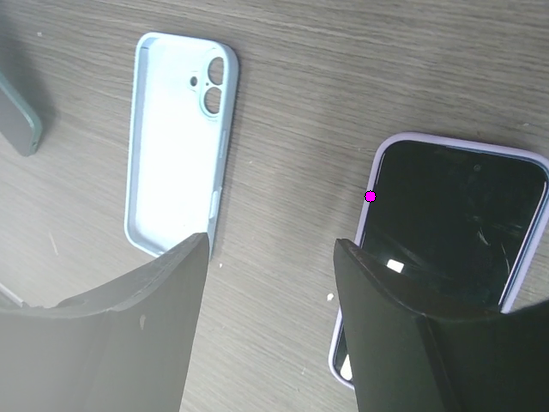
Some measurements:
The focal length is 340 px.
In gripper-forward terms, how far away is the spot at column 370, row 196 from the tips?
3.0 cm.
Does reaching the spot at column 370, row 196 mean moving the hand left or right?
Right.
